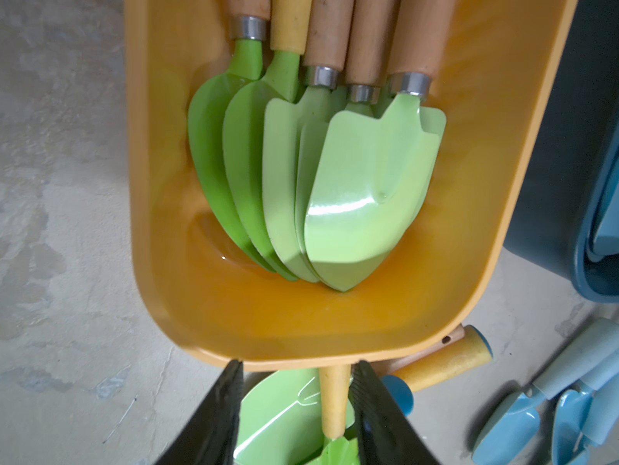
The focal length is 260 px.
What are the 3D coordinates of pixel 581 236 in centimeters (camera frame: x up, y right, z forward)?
(-0.2, 15.0, 14.5)

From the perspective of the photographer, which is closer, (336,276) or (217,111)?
(217,111)

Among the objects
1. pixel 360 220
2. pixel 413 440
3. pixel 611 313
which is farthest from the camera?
pixel 611 313

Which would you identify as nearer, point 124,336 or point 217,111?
point 217,111

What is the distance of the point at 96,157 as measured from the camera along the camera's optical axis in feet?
0.431

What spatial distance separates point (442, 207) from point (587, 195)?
7.3cm

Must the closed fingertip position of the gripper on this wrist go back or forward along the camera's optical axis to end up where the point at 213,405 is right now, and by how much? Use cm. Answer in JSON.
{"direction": "back", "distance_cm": 2.4}

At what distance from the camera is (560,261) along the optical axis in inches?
6.29

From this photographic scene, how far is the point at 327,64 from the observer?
0.415 feet

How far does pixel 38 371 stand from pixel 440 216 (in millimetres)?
251

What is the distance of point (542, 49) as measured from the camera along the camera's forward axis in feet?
0.354

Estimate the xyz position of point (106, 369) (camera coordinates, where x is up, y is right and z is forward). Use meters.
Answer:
(-0.080, -0.127, 0.162)

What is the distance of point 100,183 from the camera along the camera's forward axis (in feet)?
0.442

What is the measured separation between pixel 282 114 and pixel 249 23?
3.9 cm

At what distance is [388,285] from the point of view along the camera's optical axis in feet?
0.548

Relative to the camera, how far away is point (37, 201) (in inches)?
5.10

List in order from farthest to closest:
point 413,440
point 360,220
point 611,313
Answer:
point 611,313 > point 360,220 > point 413,440

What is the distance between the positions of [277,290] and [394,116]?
107mm

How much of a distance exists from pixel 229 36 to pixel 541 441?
20.52 inches

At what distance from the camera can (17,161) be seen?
123mm

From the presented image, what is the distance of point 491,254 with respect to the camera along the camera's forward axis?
0.419ft

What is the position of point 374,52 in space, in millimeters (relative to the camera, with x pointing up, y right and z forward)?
(81, 31, 124)

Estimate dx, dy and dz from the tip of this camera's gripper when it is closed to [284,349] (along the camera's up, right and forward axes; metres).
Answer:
(-0.001, -0.011, 0.023)

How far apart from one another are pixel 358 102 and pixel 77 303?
18.8 cm

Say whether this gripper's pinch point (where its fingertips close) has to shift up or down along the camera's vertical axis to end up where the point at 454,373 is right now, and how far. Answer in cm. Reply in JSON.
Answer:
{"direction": "down", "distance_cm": 4.8}

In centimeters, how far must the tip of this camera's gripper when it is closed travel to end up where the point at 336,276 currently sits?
6.6
